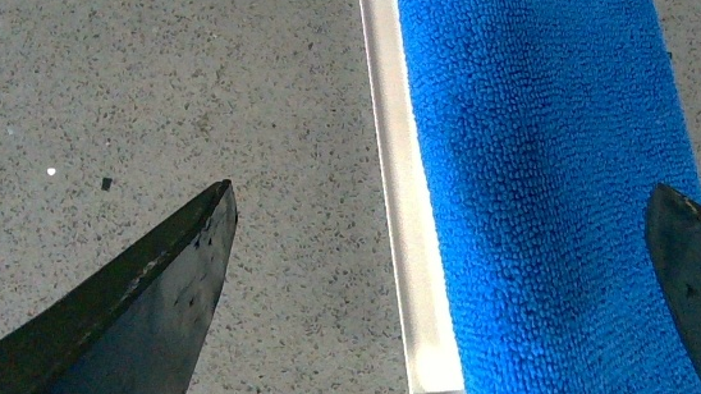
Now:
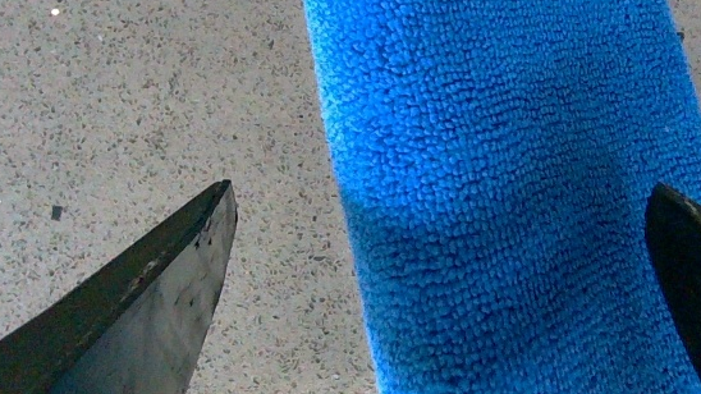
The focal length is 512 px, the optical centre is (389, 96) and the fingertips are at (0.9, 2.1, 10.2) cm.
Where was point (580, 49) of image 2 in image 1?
[598, 57]
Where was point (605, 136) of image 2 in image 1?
[615, 121]
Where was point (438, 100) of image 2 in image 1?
[506, 83]
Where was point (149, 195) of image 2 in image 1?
[192, 172]
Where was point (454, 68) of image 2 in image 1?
[517, 62]
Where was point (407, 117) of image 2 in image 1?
[485, 93]
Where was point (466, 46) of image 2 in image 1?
[524, 48]
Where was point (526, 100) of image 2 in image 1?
[562, 90]
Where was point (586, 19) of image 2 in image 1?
[603, 36]
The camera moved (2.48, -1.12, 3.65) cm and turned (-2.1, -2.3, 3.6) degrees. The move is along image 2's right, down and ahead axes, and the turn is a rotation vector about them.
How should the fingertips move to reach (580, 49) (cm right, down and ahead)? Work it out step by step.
Match in image 1: (598, 57)
Lens distortion: small
With the camera's turn undone = (598, 57) rotated by (2.1, 2.3, -3.6) degrees = (620, 23)
Disparity in x = 620 - 580 = 40 px
Pixels from centre = 620 - 389 = 231 px
Depth = (focal length * move right - pixels from centre * move ahead) / disparity = (512 * 2.48 - 231 * 3.65) / 40 = (1269.76 - 843.15) / 40 = 426.61 / 40 = 10.7 cm
Right of the camera = (x - centre x) * depth / focal length = (580 - 389) * 10.7 / 512 = 4.0 cm
Down from the camera = (y - centre y) * depth / focal length = (49 - 96) * 10.7 / 512 = -1.0 cm
Offset = (right, down, depth) - fingertips = (4.0, -1.0, 10.7) - (0.9, 2.1, 10.2) = (3.1, -3.1, 0.5) cm
Between the fingers? no
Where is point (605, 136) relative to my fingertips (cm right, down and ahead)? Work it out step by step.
Match in image 1: (615, 121)
Lens distortion: small
With the camera's turn undone = (615, 121) rotated by (2.1, 2.3, -3.6) degrees = (640, 87)
Disparity in y = 87 - 136 = -49 px
Pixels from centre = 87 - 96 = -9 px
Depth = (focal length * move down - pixels from centre * move ahead) / disparity = (512 * (-1.12) - (-9) * 3.65) / (-49) = (-573.44 - (-32.85)) / (-49) = -540.59 / (-49) = 11.0 cm
Right of the camera = (x - centre x) * depth / focal length = (605 - 389) * 11.0 / 512 = 4.6 cm
Down from the camera = (y - centre y) * depth / focal length = (136 - 96) * 11.0 / 512 = 0.9 cm
Offset = (right, down, depth) - fingertips = (4.6, 0.9, 11.0) - (0.9, 2.1, 10.2) = (3.7, -1.2, 0.8) cm
Between the fingers? maybe
